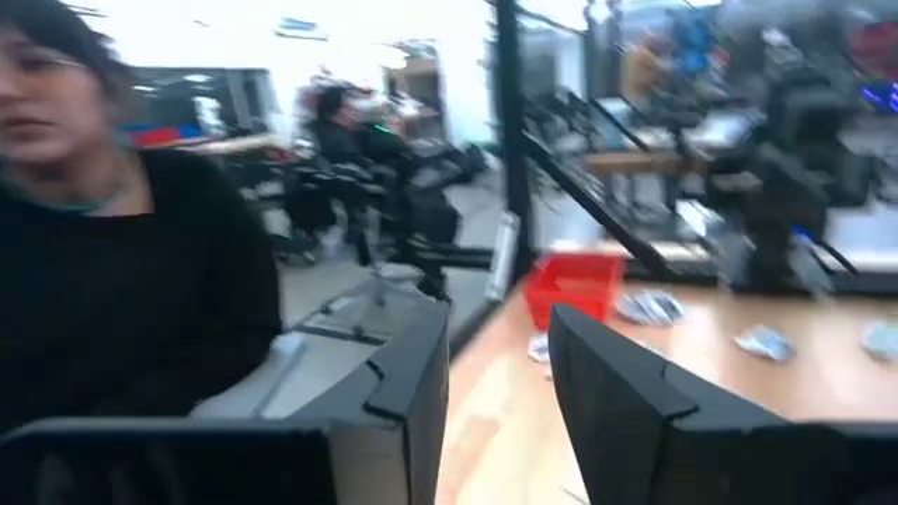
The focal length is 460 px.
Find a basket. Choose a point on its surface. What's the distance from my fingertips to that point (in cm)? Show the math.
Where the fingertips would meet: pixel (488, 331), depth ≈ 10.9 cm
Basket: pixel (575, 278), depth ≈ 72.7 cm
Ahead = object depth − fingertip depth = 72.7 − 10.9 = 61.8 cm
Right of the fingertips ≈ 19.9 cm
Down from the fingertips ≈ 2.1 cm
Straight-line distance = √(ahead² + right² + down²) = √(61.8² + 19.9² + 2.1²) = 65.0 cm
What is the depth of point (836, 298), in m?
0.599
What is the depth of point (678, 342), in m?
0.550
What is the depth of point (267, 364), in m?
0.638
